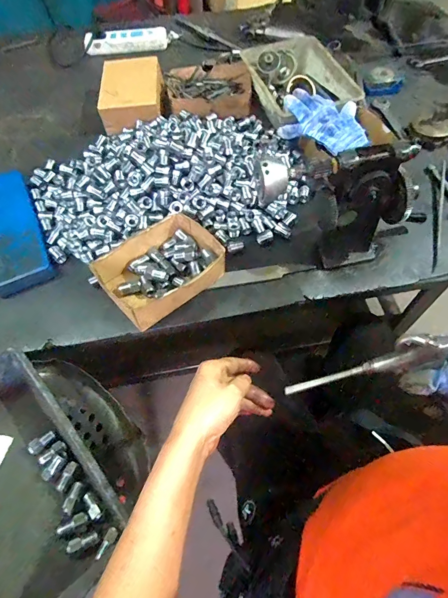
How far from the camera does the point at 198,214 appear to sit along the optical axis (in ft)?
1.84

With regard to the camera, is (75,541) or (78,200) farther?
(78,200)

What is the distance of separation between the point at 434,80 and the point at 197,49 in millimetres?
592

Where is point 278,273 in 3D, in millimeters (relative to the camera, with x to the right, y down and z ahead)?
(82, -38, 524)

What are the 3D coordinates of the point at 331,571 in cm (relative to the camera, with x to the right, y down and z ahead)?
(8.5, 21.6, 27.3)

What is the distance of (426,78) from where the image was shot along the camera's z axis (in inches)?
31.43

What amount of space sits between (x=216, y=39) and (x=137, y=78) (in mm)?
335

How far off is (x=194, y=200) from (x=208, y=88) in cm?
35.7

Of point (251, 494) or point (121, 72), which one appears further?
point (121, 72)

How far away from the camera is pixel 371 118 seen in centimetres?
65.7

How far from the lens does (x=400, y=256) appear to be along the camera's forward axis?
0.54 m

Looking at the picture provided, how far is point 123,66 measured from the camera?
2.427 feet

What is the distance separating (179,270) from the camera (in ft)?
1.69

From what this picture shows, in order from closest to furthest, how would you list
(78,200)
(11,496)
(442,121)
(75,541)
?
(75,541) < (11,496) < (78,200) < (442,121)

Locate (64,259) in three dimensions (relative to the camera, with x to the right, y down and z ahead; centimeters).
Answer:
(-25.5, -6.3, 55.0)

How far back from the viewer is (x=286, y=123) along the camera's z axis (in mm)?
649

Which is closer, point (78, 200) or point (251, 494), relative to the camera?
point (251, 494)

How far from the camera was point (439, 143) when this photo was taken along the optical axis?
65.5 cm

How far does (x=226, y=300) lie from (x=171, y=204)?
0.18 metres

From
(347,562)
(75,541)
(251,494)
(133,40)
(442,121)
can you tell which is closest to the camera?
(347,562)

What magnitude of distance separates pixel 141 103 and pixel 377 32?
0.70m

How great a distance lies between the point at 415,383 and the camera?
1.109 feet

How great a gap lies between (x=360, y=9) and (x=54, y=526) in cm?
127.1
